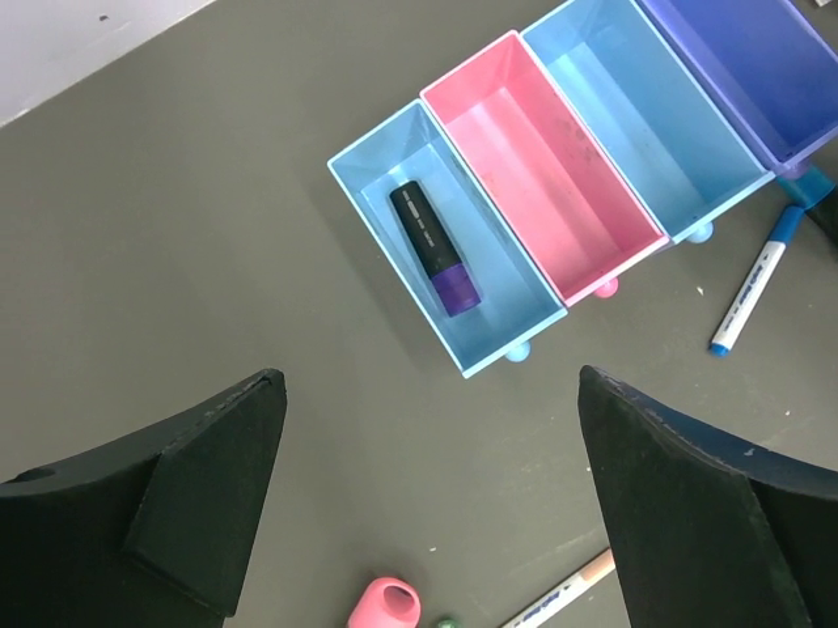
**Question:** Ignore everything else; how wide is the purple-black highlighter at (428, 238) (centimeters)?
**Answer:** 2.6 cm.

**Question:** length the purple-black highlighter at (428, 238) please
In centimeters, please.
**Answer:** 10.5 cm.

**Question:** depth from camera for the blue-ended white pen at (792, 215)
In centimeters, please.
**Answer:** 36.7 cm.

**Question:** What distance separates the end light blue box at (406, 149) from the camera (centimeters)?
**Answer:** 38.2 cm.

